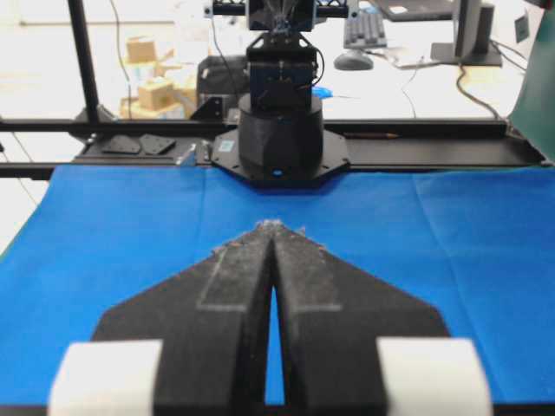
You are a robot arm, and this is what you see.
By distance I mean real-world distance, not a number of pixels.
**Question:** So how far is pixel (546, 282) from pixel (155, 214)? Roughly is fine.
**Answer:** About 47 cm.

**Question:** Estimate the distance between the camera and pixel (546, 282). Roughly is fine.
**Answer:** Somewhere near 62 cm.

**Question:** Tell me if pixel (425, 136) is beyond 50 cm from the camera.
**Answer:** yes

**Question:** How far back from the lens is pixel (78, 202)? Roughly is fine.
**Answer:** Maybe 74 cm.

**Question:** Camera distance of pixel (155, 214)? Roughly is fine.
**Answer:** The depth is 72 cm.

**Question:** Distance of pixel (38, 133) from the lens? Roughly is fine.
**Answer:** Estimated at 96 cm.

